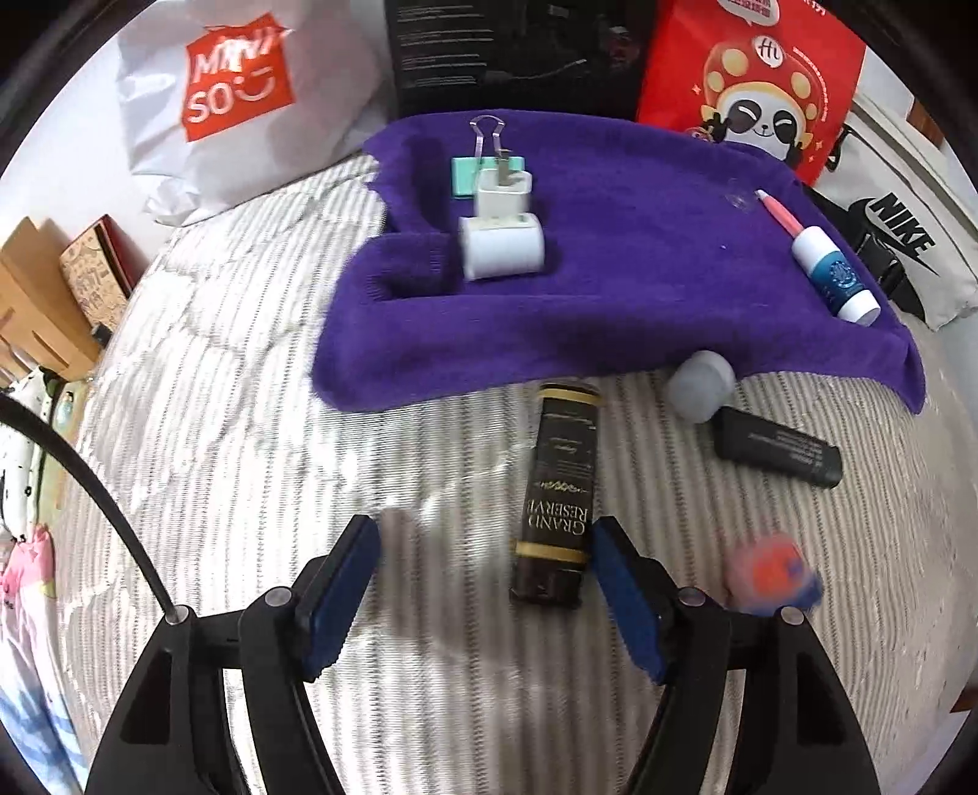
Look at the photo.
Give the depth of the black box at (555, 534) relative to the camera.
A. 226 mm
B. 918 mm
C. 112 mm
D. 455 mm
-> C.
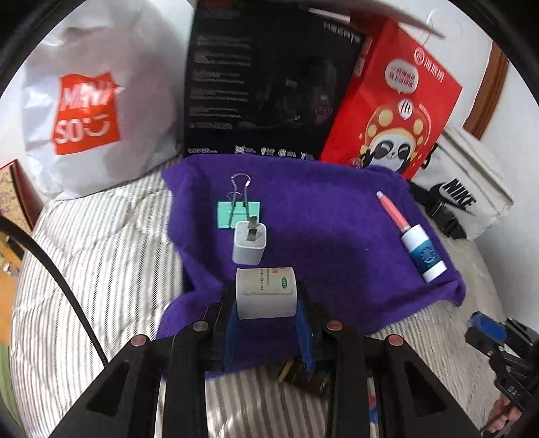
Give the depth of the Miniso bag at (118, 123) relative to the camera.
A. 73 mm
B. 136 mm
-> B.
